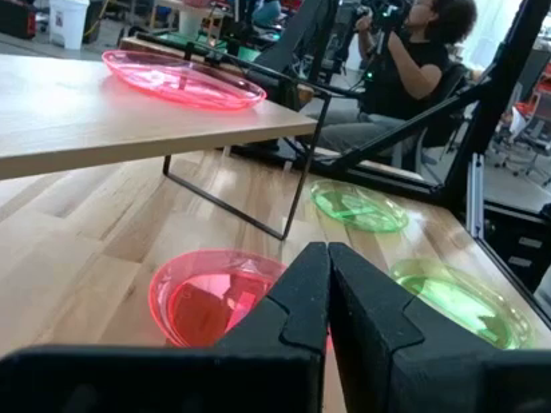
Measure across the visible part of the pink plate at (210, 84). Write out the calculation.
Physical size ≈ 14.7 cm
Edges: (104, 61), (258, 102)
Apparent size = √((258 - 104)² + (102 - 61)²) = 159 px
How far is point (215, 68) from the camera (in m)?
0.51
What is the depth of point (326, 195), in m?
0.69
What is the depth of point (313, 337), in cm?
6.0
